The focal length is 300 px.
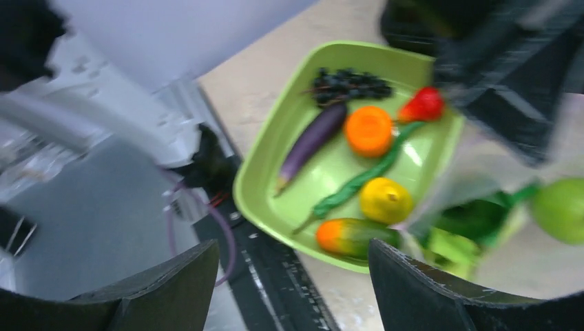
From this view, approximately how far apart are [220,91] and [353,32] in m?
0.310

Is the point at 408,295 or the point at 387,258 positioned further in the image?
the point at 387,258

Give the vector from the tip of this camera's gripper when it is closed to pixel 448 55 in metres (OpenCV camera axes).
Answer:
(0.083, -0.096, 0.011)

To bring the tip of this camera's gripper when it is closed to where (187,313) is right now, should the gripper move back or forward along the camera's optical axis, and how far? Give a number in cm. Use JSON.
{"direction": "back", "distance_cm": 4.3}

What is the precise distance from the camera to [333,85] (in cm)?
53.4

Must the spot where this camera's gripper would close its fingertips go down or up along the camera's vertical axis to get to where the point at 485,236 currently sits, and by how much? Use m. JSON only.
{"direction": "down", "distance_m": 0.022}

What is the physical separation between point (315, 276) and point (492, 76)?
15.33 inches

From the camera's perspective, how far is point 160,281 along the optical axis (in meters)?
0.084

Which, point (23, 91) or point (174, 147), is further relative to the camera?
point (174, 147)

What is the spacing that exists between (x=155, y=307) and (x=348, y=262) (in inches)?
13.99

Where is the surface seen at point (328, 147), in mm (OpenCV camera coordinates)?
(56, -38, 539)

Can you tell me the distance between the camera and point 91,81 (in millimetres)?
297

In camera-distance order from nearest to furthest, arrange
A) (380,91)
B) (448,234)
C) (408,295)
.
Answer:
(408,295), (448,234), (380,91)

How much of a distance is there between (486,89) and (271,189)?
40.6cm

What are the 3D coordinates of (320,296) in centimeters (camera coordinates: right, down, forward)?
(3.6, 19.5, 45.8)

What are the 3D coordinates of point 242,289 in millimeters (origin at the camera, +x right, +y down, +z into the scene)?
(-89, 194, 481)

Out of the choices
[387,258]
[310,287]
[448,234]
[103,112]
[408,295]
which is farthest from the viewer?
[310,287]

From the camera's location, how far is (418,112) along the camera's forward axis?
0.485 metres

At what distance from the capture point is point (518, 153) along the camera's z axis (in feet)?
0.619

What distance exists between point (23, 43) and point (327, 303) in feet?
1.510

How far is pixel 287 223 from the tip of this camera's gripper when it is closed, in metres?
0.365

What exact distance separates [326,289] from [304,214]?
0.124 meters

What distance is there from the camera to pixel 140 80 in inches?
26.10

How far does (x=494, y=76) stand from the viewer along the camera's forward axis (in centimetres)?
15.8

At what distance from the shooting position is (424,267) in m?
0.100

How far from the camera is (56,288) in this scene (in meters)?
0.563

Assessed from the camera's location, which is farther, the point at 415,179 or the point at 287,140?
the point at 287,140
